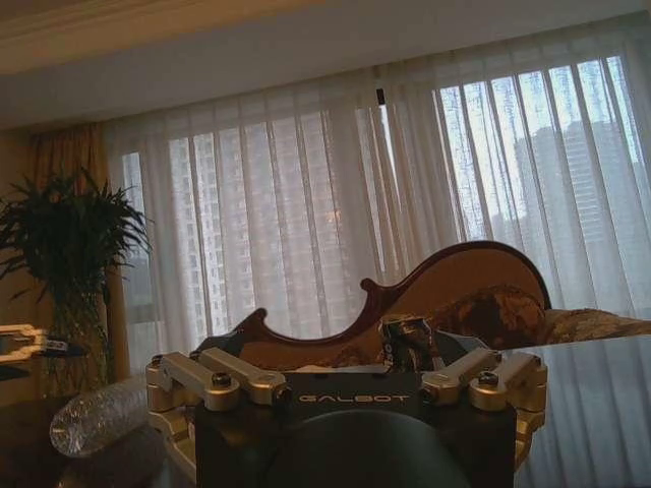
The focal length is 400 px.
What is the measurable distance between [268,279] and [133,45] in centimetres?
149.6

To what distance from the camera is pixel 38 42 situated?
6.467ft

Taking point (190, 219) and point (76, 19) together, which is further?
point (190, 219)

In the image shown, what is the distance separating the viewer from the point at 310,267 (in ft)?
8.485

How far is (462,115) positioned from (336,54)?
94.0 centimetres

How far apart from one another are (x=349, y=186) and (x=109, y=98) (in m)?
1.560

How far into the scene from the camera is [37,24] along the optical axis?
76.96 inches

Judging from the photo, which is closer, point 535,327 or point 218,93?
point 535,327

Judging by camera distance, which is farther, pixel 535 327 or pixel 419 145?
pixel 419 145

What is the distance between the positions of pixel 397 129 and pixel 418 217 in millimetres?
607

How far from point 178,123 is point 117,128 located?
478 mm

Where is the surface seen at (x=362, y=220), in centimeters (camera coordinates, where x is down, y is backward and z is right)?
(-17.0, -258.0, 26.2)

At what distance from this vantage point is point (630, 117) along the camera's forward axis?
2425 mm

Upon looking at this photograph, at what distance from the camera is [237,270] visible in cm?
264.6

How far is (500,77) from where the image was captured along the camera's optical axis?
8.436ft

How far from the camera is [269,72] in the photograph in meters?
2.314

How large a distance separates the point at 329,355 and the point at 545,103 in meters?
2.104

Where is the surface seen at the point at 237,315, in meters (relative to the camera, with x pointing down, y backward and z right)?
(0.458, -2.614, -0.558)

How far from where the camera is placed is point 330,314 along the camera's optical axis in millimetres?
2540

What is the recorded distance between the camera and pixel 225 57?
2.106 metres

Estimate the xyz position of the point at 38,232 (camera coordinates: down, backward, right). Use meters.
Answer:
(-0.068, -1.911, -1.385)
